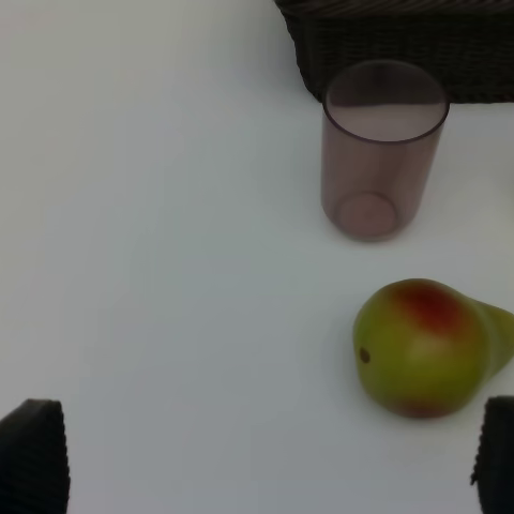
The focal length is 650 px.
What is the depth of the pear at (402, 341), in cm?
27.9
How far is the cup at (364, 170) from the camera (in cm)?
34.0
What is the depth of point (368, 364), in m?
0.29
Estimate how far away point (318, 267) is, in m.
0.36
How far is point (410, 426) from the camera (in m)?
0.31
